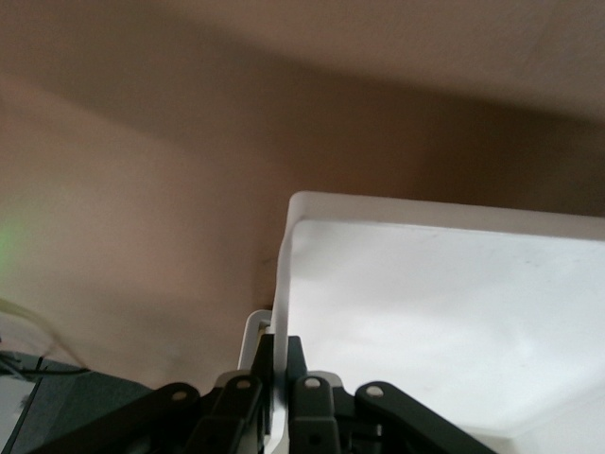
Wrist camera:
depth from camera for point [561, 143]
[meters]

0.201m

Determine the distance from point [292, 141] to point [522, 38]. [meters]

0.124m

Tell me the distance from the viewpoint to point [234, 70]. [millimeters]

191mm

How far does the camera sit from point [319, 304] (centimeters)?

21.0cm

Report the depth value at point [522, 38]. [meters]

0.164m

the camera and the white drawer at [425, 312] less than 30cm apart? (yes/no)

yes

